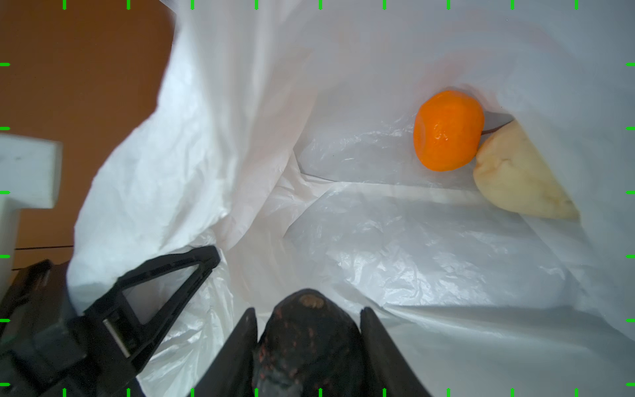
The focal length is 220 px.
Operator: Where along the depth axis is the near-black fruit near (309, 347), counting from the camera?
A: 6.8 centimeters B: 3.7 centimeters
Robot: A
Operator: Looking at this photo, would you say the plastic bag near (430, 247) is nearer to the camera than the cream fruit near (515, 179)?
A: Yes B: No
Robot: B
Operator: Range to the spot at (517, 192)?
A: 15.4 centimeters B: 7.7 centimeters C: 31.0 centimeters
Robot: A
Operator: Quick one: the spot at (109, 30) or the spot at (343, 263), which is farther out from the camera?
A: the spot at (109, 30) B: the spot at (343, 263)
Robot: A
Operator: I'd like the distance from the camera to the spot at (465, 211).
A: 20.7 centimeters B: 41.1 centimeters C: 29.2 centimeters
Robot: A
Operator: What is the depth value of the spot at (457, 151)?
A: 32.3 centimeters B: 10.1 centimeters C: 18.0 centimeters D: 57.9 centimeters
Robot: C
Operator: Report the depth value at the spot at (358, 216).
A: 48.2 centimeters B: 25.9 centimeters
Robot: B
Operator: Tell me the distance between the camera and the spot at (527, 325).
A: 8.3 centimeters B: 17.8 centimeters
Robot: B
